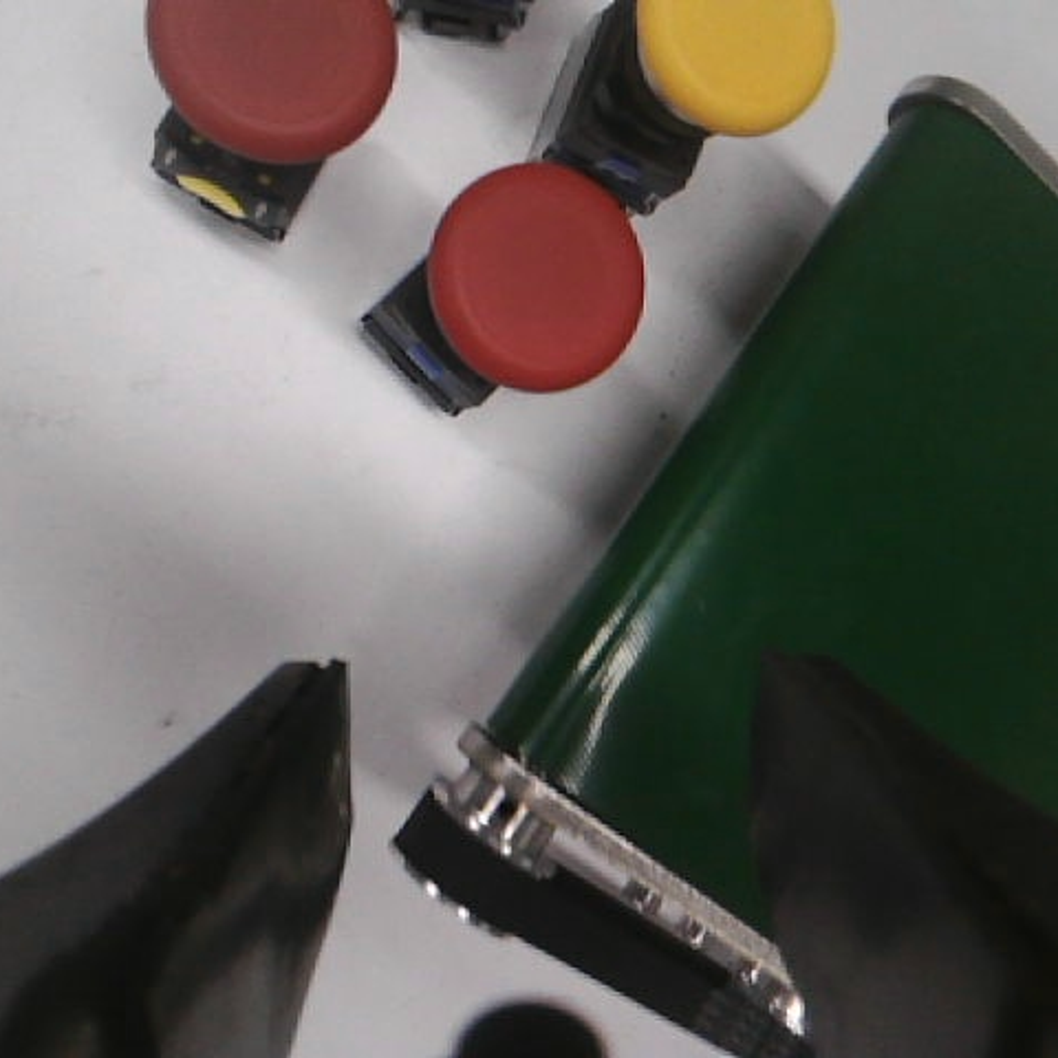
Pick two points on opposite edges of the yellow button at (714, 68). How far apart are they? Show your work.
Actual size ≈ 3.4 cm
Opposite edges: (644, 68), (827, 68)
Apparent size = 827 − 644 = 183 px
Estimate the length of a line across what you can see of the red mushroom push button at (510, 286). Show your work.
Actual size ≈ 3.7 cm
Opposite edges: (443, 219), (597, 373)
Apparent size = √((597 − 443)² + (373 − 219)²) = 218 px
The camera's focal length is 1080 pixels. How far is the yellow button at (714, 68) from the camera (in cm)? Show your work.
Distance = focal length × actual size / apparent size = 1080 × 3.4 / 183 = 20.1 cm
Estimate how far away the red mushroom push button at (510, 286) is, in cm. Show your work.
Distance = focal length × actual size / apparent size = 1080 × 3.7 / 218 = 18.3 cm
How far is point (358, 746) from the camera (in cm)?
24.8
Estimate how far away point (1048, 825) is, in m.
0.08
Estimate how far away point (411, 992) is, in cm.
25.5
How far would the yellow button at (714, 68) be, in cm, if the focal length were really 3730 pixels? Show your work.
Distance = focal length × actual size / apparent size = 3730 × 3.4 / 183 = 69.3 cm
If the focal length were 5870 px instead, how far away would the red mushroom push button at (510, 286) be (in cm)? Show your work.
Distance = focal length × actual size / apparent size = 5870 × 3.7 / 218 = 99.6 cm
